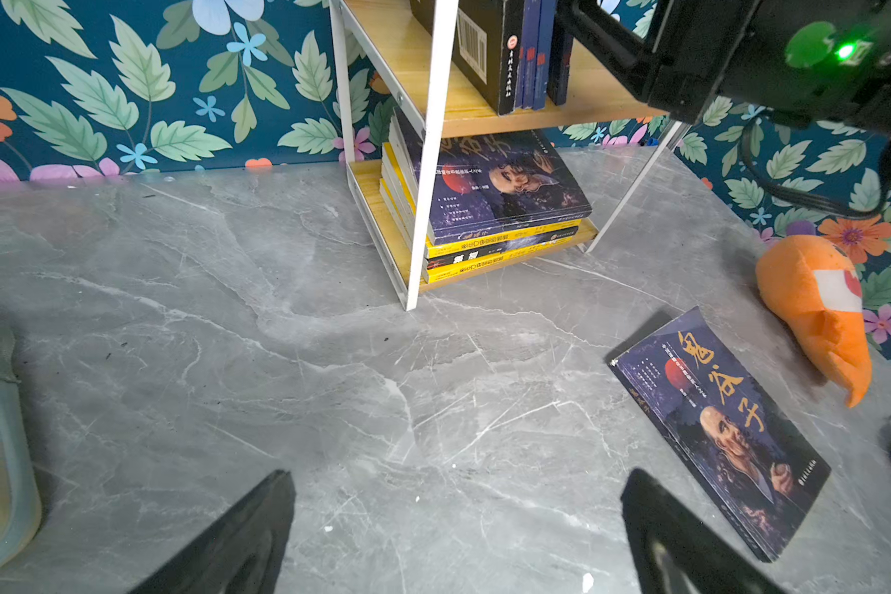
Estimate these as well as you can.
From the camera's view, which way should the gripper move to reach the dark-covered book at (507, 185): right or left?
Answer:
Right.
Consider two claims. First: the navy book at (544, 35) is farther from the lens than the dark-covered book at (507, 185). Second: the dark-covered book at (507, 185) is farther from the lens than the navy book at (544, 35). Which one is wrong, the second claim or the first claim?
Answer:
The first claim.
